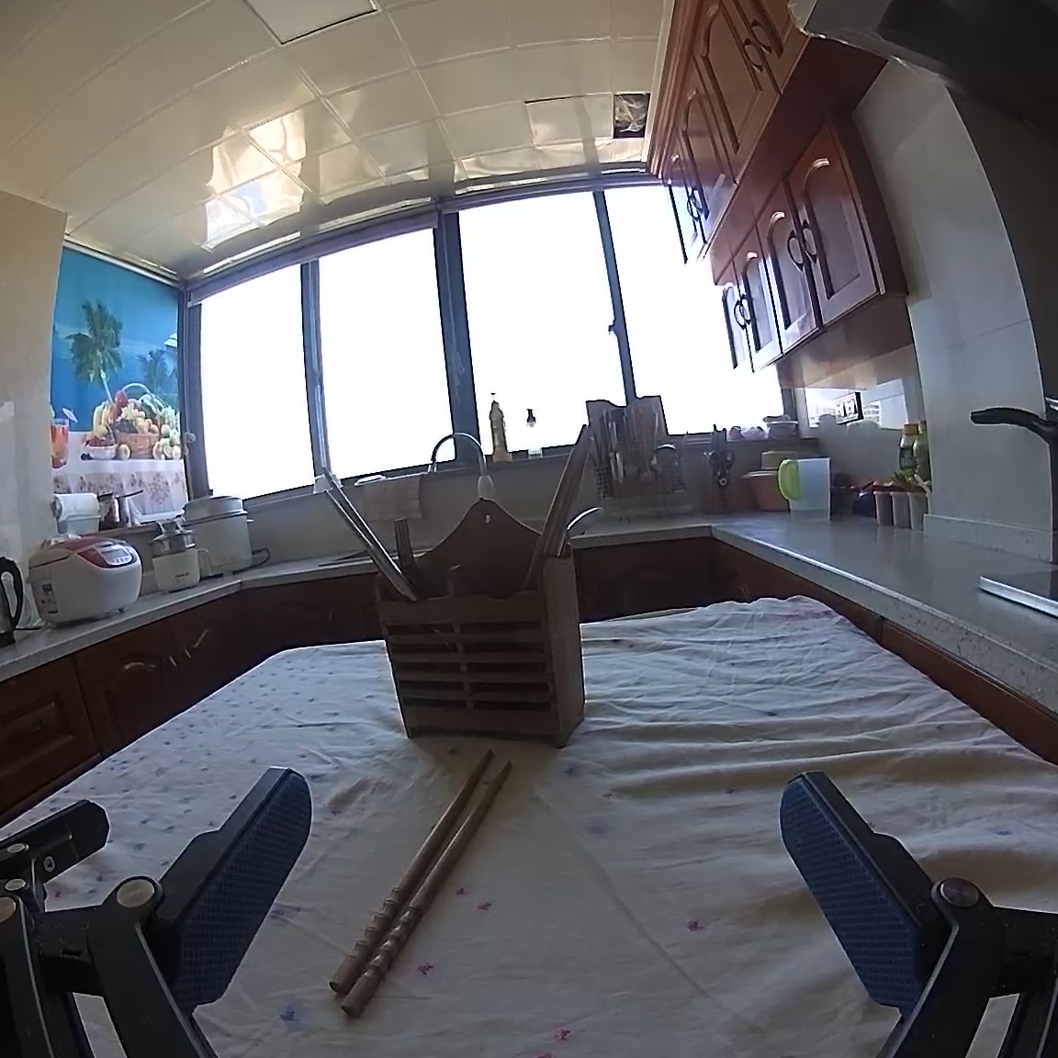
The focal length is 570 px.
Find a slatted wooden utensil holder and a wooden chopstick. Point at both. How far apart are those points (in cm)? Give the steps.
Slatted wooden utensil holder: pixel (486, 656), depth: about 42.2 cm
Wooden chopstick: pixel (354, 1004), depth: about 17.6 cm
Gap in the image plane: about 12.6 cm
Depth gap = 42.2 - 17.6 = 24.6 cm
Straight-line distance = sqrt(gap in the image plane^2 + depth gap^2) = sqrt(12.6^2 + 24.6^2) = 27.6 cm
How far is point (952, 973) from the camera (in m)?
0.045
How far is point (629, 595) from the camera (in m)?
1.516
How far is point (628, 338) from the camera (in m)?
2.066
